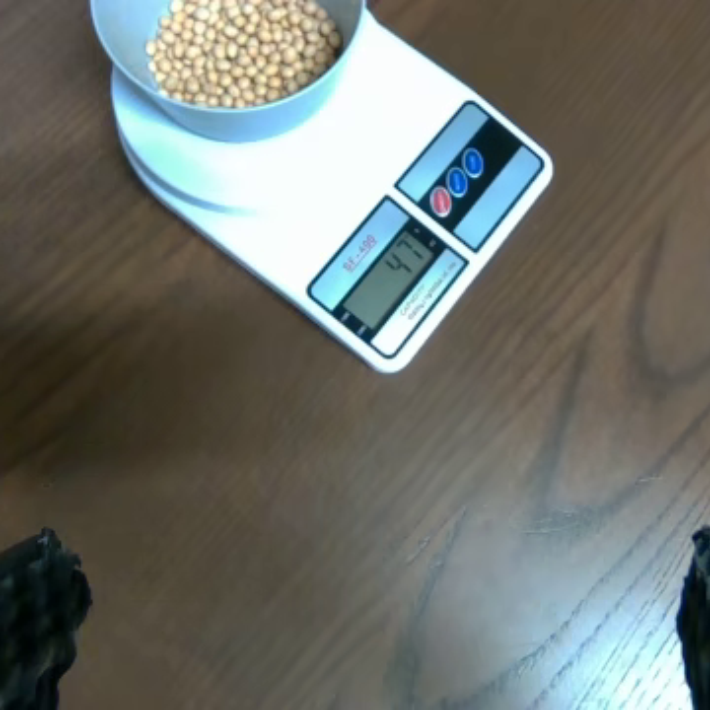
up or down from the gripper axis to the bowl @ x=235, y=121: up
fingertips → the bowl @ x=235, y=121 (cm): 24.7
